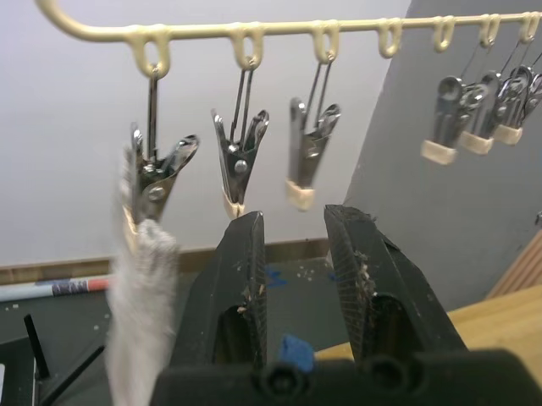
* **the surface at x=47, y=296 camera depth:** 37.5 inches
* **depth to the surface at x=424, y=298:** 2.6 inches
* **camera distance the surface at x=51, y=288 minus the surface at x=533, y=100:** 27.9 inches
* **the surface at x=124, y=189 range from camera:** 5.7 inches
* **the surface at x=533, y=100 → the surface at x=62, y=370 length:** 40.6 inches
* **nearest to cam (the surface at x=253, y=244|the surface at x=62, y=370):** The surface at x=253, y=244
